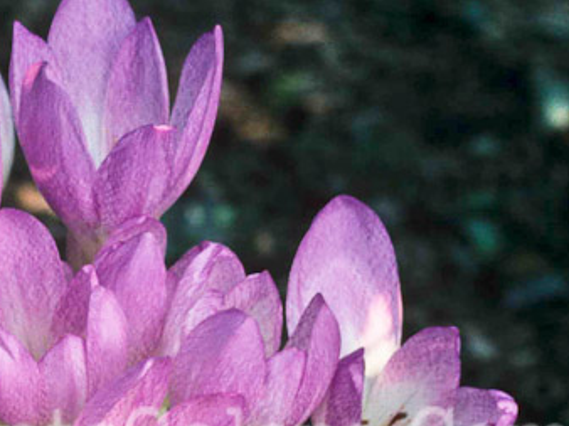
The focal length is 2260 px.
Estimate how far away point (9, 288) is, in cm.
53.1
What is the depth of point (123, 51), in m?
0.560
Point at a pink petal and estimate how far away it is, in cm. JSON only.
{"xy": [90, 47], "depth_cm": 57.5}
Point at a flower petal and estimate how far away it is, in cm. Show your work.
Pixel: (196, 110)
Opposite edges: (172, 204), (216, 26)
Span in the image = √((216 - 172)² + (204 - 26)²) = 183 px
Physical span ≈ 4.5 cm
Depth = focal length · physical span / span in the image = 2260 · 4.5 / 183 = 55.6 cm
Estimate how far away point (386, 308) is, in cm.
55.9
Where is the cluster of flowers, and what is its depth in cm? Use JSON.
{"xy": [27, 388], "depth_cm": 51.0}
